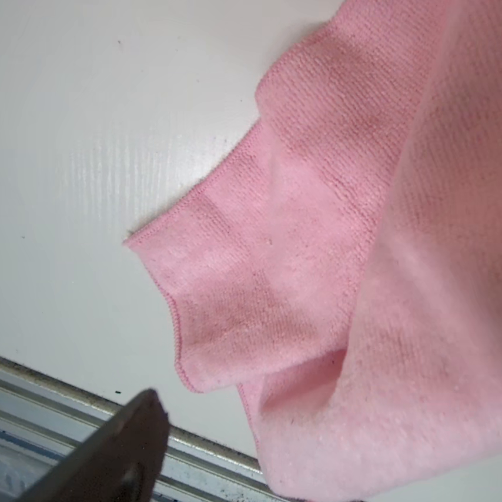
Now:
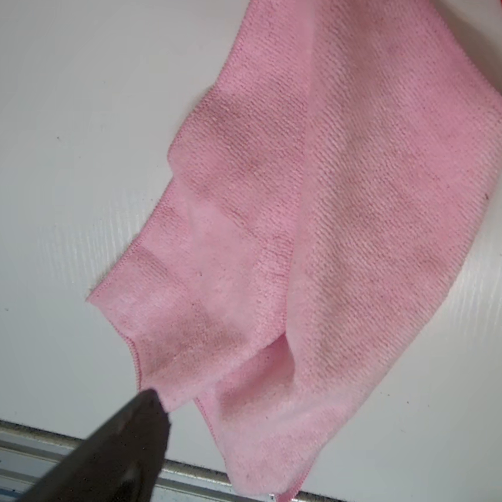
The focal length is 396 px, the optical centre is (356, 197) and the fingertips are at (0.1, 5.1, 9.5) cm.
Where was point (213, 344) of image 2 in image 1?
[275, 329]
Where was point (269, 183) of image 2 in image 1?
[392, 150]
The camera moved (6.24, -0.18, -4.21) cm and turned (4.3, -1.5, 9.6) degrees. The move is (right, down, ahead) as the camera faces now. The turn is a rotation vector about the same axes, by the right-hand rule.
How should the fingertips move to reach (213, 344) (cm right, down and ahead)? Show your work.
Same point in image 1: (275, 329)
Lens distortion: small
With the camera's turn undone = (275, 329) rotated by (-4.3, 1.5, -9.6) degrees = (310, 373)
Parallax in x = 310 - 213 = 97 px
Pixels from centre = 310 - 356 = -46 px
Depth = (focal length * move right - pixels from centre * move ahead) / parallax = (396 * 6.24 - (-46) * (-4.21)) / 97 = (2471.04 - 193.66) / 97 = 2277.38 / 97 = 23.5 cm
Right of the camera ~ -8.5 cm
Down from the camera ~ 8.2 cm
From the fingertips = (right, down, depth) - fingertips = (-8.5, 8.2, 23.5) - (0.1, 5.1, 9.5) = (-8.6, 3.1, 14.0) cm
Between the fingers? no
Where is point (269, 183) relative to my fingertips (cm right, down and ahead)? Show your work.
Same point in image 1: (392, 150)
Lens distortion: small
With the camera's turn undone = (392, 150) rotated by (-4.3, 1.5, -9.6) degrees = (396, 174)
Parallax in x = 396 - 269 = 127 px
Pixels from centre = 396 - 356 = 40 px
Depth = (focal length * move right - pixels from centre * move ahead) / parallax = (396 * 6.24 - 40 * (-4.21)) / 127 = (2471.04 - (-168.4)) / 127 = 2639.44 / 127 = 20.8 cm
Right of the camera = (x - centre x) * depth / focal length = (269 - 356) * 20.8 / 396 = -4.6 cm
Down from the camera = (y - centre y) * depth / focal length = (183 - 197) * 20.8 / 396 = -0.7 cm
From the fingertips = (right, down, depth) - fingertips = (-4.6, -0.7, 20.8) - (0.1, 5.1, 9.5) = (-4.7, -5.8, 11.3) cm
Between the fingers? no
